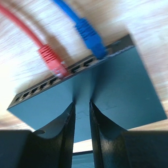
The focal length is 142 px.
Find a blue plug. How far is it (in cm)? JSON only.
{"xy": [90, 38], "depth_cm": 10.9}
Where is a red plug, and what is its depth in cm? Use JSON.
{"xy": [51, 61], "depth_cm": 12.6}
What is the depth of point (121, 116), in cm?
15.4
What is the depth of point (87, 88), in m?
0.13
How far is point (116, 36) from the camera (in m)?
0.12
